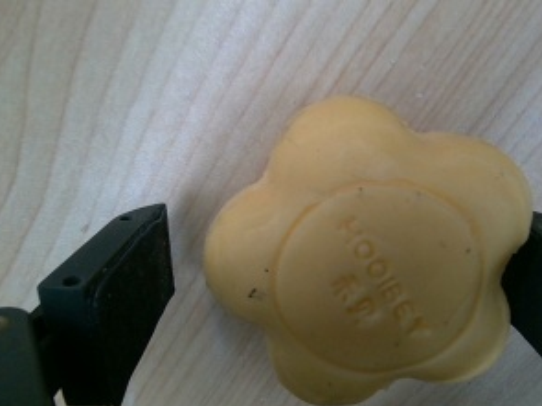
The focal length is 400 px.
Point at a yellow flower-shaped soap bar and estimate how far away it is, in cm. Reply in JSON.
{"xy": [361, 247], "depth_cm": 7.0}
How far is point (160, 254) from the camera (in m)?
0.089
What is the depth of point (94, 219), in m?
0.107
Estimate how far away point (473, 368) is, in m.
0.079
